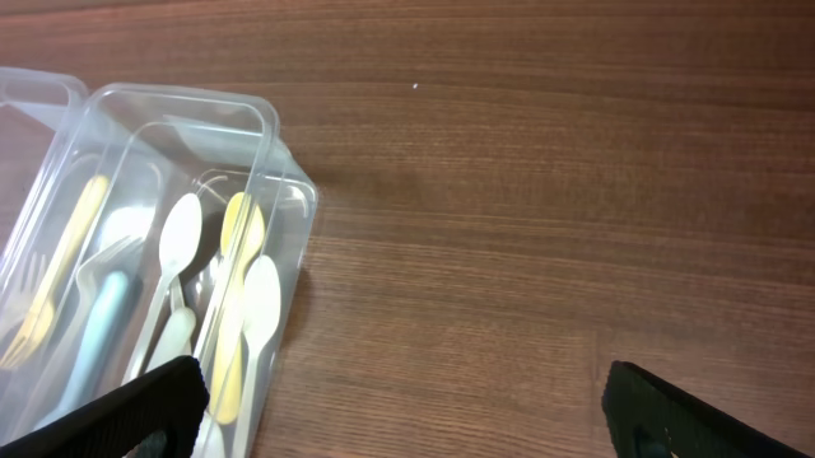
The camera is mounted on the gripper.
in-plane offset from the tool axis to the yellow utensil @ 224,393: Left by 119 mm / down by 141 mm.
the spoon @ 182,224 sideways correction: Left by 165 mm.
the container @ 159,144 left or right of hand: Left.
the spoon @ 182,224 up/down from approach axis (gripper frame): Down by 53 mm.
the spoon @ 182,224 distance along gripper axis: 205 mm.
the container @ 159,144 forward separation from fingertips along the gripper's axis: 223 mm.
